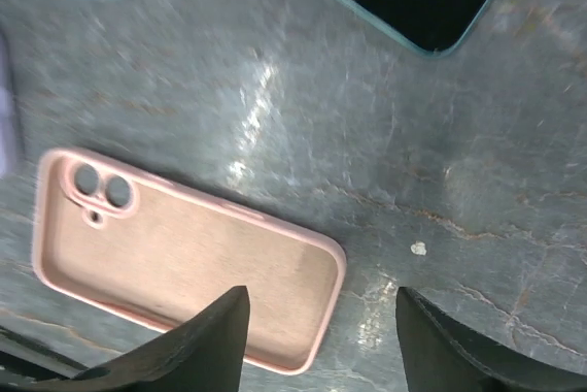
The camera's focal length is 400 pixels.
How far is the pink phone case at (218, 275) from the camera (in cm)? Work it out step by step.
Real span ≈ 15.5 cm
Edges: (36, 209), (329, 315)
Apparent span = √((329 - 36)² + (315 - 209)²) = 312 px
Distance from the camera = focal length × real span / apparent span = 400 × 15.5 / 312 = 19.9 cm
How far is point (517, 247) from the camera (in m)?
0.179
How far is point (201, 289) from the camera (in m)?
0.205
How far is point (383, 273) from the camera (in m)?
0.192
